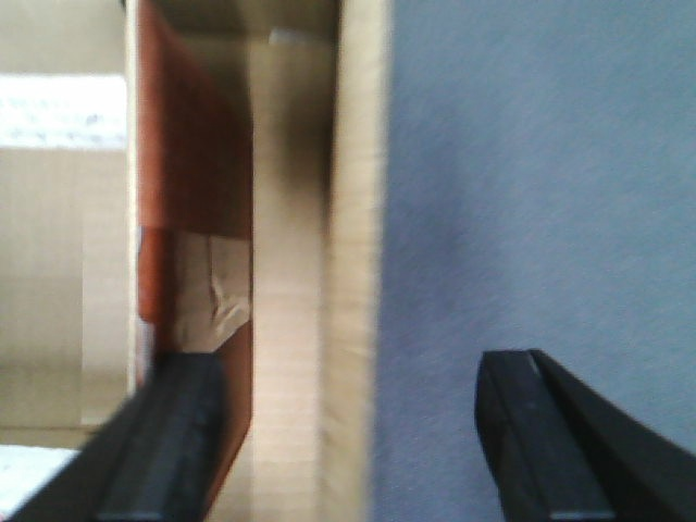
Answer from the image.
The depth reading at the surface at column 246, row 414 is 10.0 inches.
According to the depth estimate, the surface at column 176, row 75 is 5.8 inches from the camera.
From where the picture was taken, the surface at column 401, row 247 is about 11.3 inches away.
